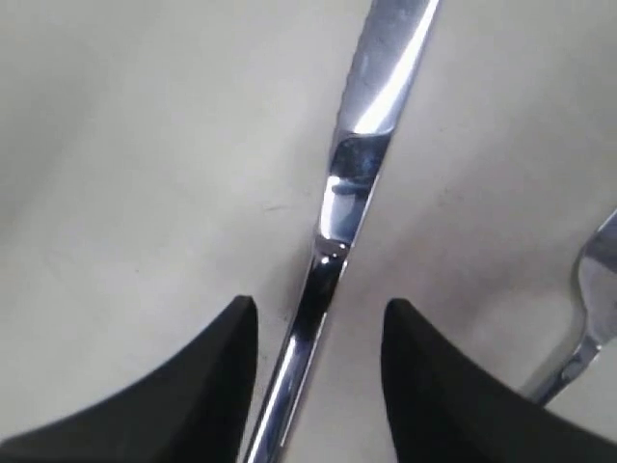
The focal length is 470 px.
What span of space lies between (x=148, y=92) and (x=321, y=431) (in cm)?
11.7

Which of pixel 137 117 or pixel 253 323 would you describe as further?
pixel 137 117

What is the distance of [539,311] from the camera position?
133 mm

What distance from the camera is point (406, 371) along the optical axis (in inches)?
3.74

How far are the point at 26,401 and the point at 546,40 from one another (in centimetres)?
19.8

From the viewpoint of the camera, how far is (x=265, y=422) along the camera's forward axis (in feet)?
0.494

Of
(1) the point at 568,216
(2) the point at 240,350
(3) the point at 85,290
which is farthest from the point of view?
(3) the point at 85,290

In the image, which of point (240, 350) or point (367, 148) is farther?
point (367, 148)

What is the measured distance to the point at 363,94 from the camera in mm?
135

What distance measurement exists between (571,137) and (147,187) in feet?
0.403

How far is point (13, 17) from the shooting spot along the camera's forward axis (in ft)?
0.503

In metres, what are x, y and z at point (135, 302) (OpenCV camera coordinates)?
(-0.056, 0.029, 0.154)

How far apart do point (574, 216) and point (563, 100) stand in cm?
3.1

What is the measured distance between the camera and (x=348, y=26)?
0.442ft

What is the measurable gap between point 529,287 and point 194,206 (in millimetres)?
100

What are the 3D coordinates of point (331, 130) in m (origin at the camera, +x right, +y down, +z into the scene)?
(0.007, -0.024, 0.138)

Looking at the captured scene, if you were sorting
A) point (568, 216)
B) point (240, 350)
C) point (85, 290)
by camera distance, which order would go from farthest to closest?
point (85, 290) > point (568, 216) > point (240, 350)

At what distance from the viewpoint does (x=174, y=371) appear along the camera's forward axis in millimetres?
79

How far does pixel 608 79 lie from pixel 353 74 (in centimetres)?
6.6

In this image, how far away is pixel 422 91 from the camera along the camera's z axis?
5.22 inches

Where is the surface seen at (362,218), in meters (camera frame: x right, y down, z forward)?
(0.016, 0.002, 0.139)

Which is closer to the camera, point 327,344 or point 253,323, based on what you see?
point 253,323

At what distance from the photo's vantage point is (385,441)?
144mm
